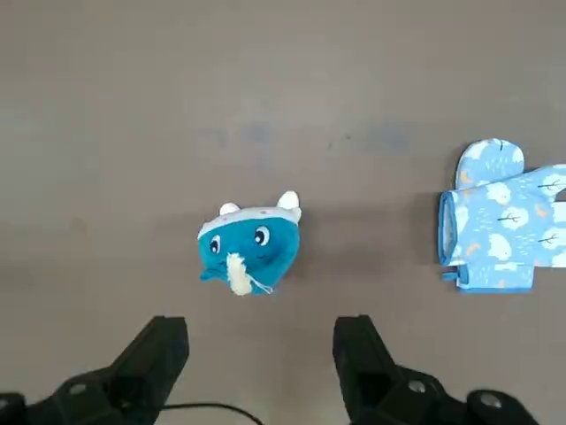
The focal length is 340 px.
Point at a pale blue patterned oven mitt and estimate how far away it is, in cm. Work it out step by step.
Pixel: (503, 228)
Endpoints: (501, 140), (501, 292)
Apparent span = 292 - 140 = 152 px
Actual span ≈ 26.3 cm
Depth = focal length * actual span / apparent span = 340 * 26.3 / 152 = 58.8 cm
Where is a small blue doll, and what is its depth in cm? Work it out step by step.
Pixel: (251, 247)
Endpoints: (198, 248), (299, 241)
Apparent span = sqrt((299 - 198)^2 + (248 - 241)^2) = 101 px
Actual span ≈ 13.6 cm
Depth = focal length * actual span / apparent span = 340 * 13.6 / 101 = 45.8 cm
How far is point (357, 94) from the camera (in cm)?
56.1
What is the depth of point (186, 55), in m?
0.557
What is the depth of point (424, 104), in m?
0.561
